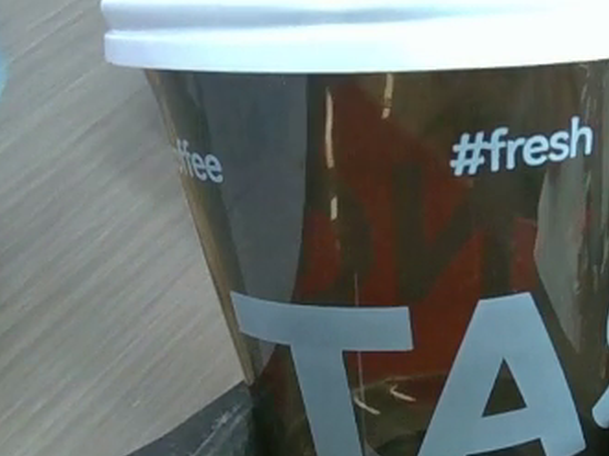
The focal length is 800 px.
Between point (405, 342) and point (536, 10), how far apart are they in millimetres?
44

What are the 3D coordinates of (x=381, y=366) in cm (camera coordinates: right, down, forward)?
(1.0, 1.8, 10.4)

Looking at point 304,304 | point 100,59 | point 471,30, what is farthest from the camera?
point 100,59

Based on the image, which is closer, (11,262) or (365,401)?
(365,401)

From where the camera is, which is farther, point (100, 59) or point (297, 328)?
point (100, 59)

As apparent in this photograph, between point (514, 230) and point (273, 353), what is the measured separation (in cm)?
3.9

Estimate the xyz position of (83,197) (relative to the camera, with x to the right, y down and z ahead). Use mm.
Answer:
(-142, -18, 564)

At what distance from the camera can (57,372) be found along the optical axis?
0.506m

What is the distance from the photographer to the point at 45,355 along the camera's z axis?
0.511m

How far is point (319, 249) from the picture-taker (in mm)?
100

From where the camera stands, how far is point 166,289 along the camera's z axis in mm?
538

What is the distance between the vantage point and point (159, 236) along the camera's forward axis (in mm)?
555

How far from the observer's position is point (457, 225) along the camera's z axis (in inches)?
3.68

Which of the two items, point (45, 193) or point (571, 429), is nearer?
point (571, 429)

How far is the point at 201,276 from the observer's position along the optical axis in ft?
1.782

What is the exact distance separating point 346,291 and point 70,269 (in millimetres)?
464

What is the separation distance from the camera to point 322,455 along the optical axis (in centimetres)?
11.6

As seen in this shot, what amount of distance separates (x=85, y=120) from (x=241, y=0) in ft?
1.720

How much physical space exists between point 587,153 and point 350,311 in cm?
3.6

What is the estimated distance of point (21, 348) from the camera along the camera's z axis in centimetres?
51.2

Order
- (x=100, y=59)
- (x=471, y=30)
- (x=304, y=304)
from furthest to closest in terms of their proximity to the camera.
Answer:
1. (x=100, y=59)
2. (x=304, y=304)
3. (x=471, y=30)

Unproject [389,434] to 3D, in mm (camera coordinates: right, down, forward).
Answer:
(12, 29, 109)

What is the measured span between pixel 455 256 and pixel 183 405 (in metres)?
0.429
